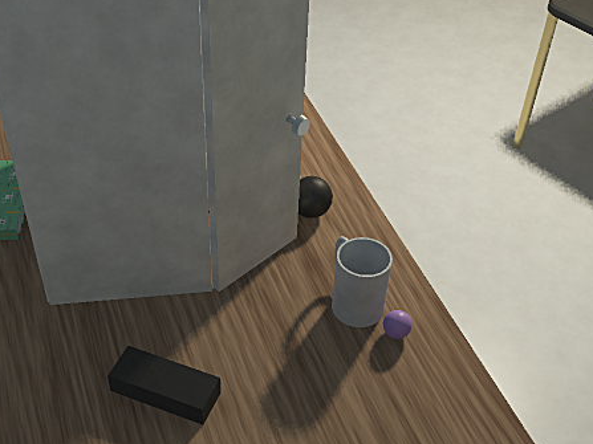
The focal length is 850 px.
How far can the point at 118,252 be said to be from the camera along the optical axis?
45.03 inches

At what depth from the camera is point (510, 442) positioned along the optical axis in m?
1.062

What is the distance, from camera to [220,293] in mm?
1223

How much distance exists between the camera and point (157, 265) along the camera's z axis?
3.847 feet

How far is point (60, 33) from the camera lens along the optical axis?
0.908 m

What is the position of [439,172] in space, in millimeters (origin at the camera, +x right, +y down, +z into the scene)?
(401, -137, 2389)

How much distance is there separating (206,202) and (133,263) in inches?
5.79

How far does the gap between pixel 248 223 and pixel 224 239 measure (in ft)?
0.150

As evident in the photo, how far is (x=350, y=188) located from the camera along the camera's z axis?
1.403m

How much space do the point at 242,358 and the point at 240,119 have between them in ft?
1.062

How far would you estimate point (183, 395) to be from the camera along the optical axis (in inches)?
41.35

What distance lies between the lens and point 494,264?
2135 mm

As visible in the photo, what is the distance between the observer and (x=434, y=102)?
2.638 meters

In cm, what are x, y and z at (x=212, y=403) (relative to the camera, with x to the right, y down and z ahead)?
(-10.7, 23.2, 107.3)

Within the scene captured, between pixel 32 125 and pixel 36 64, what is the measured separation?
0.277ft

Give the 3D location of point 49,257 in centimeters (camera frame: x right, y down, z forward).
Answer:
(-33.4, 4.8, 113.1)
